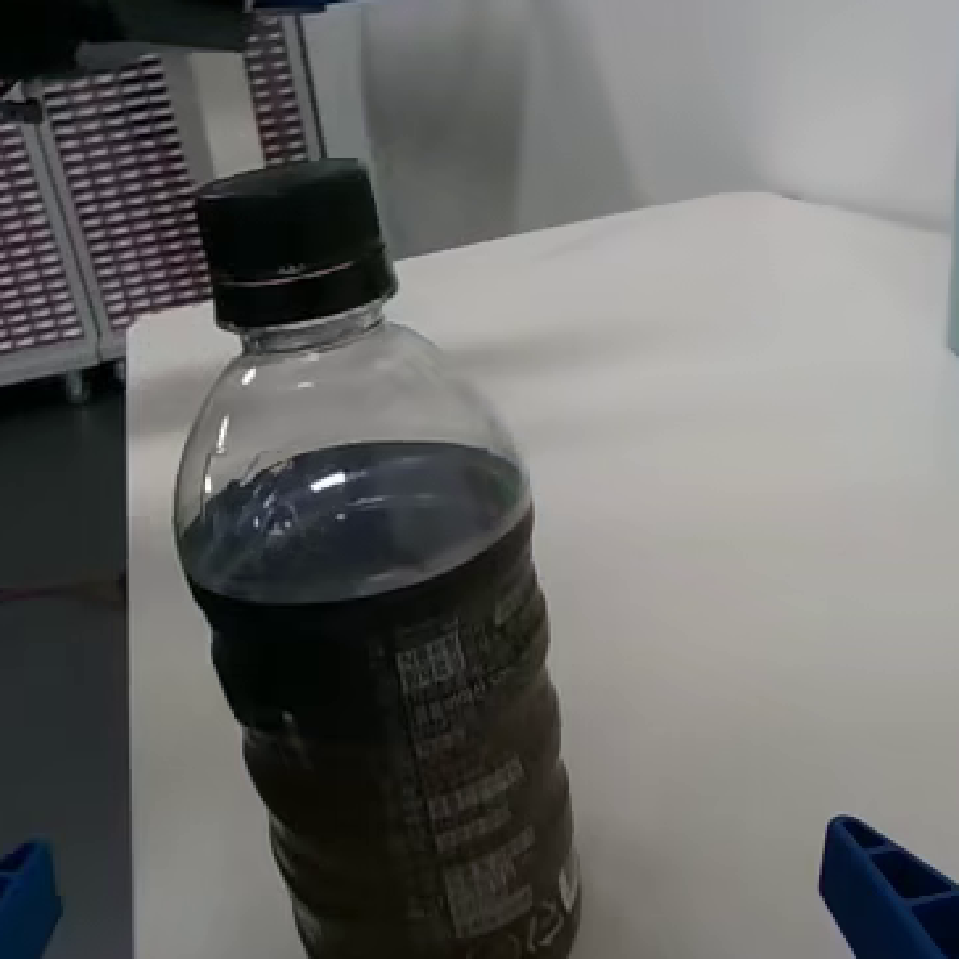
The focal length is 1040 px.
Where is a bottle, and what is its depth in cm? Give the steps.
Position in the image: (385, 667)
Edges: (207, 623), (536, 577)
Size in pixels = sqrt((536 - 207)**2 + (623 - 577)**2) = 332 px
Real size ~ 6.3 cm
Distance = focal length * real size / size in pixels = 1040 * 6.3 / 332 = 19.7 cm
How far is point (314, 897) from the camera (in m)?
0.220
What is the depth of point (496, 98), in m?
1.633
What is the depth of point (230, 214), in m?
0.164
